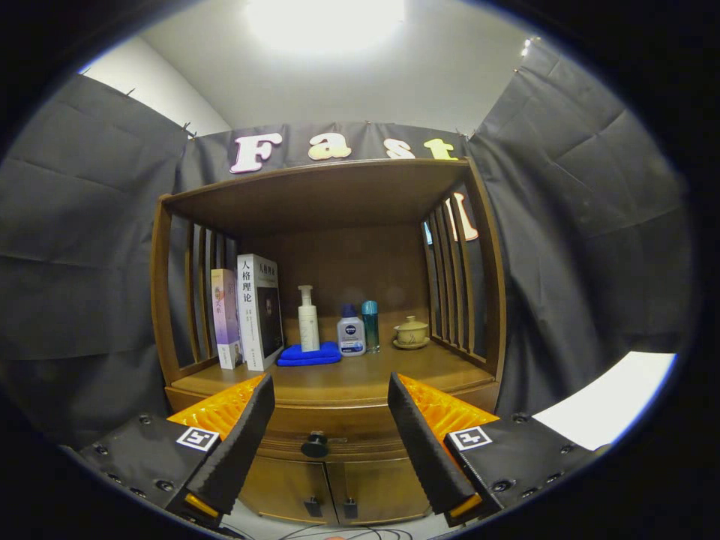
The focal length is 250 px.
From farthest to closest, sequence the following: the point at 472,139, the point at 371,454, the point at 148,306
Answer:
1. the point at 472,139
2. the point at 148,306
3. the point at 371,454

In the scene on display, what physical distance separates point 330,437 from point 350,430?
3.3 centimetres

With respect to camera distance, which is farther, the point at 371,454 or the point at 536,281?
the point at 536,281

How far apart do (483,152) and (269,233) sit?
1600mm

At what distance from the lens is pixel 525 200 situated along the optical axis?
3.408 feet

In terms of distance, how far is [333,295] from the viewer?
0.66 meters

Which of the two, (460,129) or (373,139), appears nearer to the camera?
(373,139)

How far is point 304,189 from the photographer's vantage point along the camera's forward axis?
414 mm

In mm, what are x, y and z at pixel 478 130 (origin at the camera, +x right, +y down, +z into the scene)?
(924, -1202, 1402)

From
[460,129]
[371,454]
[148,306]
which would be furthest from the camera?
[460,129]

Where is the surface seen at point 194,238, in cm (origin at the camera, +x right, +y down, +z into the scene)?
(-38.6, -9.2, 48.1)

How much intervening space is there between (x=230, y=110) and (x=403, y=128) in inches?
89.26

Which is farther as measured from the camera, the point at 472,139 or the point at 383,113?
the point at 383,113

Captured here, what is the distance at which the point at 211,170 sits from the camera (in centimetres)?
112.7

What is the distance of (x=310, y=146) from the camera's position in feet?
4.71

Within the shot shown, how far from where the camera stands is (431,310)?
0.64 metres

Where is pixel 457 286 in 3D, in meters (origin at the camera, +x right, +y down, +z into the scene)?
(0.196, 0.035, 0.467)

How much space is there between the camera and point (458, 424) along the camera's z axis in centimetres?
8.0

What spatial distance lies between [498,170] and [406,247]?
3.786ft

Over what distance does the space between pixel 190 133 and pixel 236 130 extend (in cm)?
34.9

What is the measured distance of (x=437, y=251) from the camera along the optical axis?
1.891ft

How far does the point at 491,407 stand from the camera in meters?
0.28

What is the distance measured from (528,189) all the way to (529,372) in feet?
3.36
